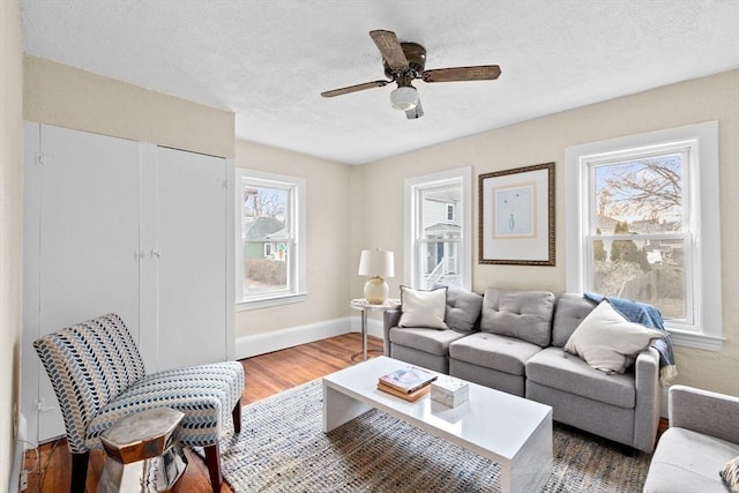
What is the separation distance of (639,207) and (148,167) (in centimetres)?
393

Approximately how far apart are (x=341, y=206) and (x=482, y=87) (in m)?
2.69

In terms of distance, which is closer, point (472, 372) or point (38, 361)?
point (38, 361)

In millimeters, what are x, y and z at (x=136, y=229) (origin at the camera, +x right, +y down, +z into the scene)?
(-1746, -130, 2512)

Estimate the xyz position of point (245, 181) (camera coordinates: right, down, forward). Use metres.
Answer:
(-1.43, -0.75, 3.86)

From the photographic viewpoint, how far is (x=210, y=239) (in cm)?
290

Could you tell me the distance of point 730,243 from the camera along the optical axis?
2299 millimetres

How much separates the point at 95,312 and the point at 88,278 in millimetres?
239

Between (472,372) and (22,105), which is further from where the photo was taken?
(472,372)

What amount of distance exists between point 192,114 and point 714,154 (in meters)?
3.96

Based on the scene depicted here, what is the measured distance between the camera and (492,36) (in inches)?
76.4

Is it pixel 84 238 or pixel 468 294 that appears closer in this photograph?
pixel 84 238

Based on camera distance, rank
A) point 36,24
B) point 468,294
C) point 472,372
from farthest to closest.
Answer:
point 468,294, point 472,372, point 36,24

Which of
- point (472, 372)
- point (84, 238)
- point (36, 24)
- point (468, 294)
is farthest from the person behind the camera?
point (468, 294)

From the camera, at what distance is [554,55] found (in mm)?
2133

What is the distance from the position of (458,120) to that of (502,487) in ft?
9.48

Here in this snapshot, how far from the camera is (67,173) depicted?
7.35 ft

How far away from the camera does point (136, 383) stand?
1944mm

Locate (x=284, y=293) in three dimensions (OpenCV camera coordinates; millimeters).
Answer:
(-1075, 600, 4242)

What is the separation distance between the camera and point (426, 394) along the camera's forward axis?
2051 mm

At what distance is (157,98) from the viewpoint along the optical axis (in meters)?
2.63

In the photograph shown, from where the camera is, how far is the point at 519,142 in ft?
10.9

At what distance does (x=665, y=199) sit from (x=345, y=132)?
285 centimetres
